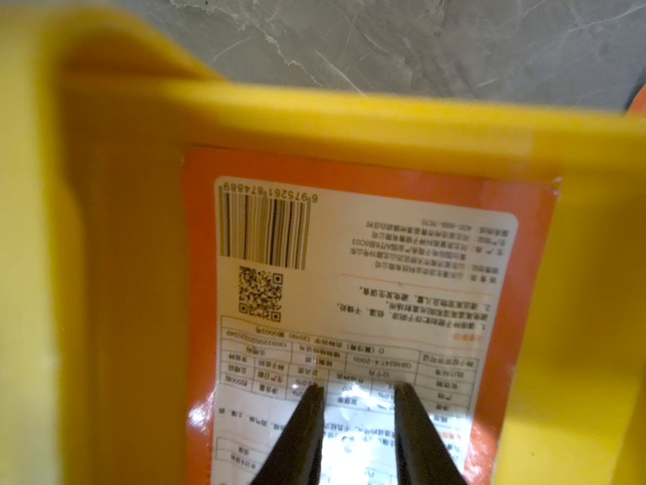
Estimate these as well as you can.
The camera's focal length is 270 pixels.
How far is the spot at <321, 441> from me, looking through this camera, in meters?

Approximately 0.085 m

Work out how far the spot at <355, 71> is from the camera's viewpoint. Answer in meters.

Approximately 0.228 m

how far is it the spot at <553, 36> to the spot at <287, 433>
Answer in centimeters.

Approximately 27.9 cm

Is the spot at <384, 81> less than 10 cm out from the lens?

No

